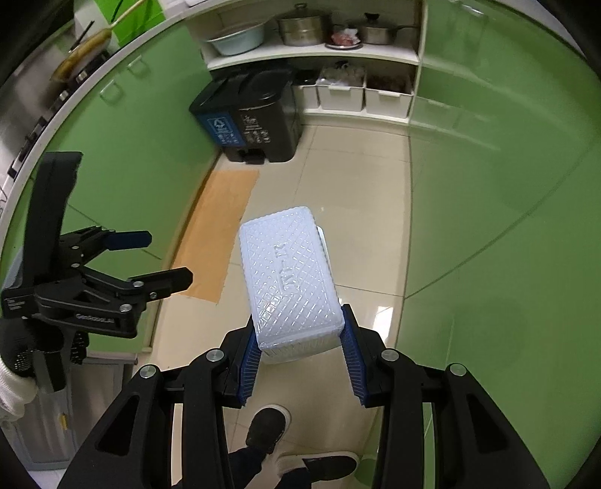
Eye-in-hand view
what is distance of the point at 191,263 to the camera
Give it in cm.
Roughly 89.4 centimeters.
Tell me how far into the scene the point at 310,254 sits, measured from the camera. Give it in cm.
Roughly 10.7 centimeters.
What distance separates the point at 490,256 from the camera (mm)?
Roughly 219 millimeters.
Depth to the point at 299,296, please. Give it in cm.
Roughly 10.0 centimeters.
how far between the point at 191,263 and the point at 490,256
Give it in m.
Roughly 0.978 meters.
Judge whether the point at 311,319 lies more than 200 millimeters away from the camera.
No.
